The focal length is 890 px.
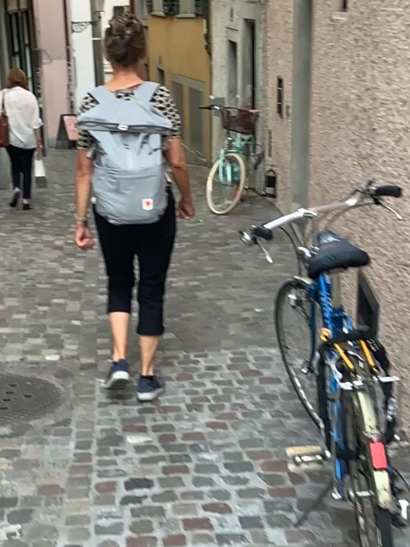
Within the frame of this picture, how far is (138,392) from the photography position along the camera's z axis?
12.6 ft

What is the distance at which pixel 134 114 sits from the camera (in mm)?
3491

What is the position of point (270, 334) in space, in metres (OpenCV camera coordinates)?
(0.34, 0.32, 4.63)

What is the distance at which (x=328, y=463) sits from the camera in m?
2.41

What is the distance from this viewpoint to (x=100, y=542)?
8.59ft

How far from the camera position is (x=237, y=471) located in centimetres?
312

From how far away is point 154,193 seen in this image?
11.8 feet

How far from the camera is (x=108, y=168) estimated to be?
11.5ft

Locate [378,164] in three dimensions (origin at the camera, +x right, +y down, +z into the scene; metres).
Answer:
(0.74, -0.47, 3.88)

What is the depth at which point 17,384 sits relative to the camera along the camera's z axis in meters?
3.95

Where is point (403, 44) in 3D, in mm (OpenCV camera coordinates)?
(710, -823, 3277)

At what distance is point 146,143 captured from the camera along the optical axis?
353 cm
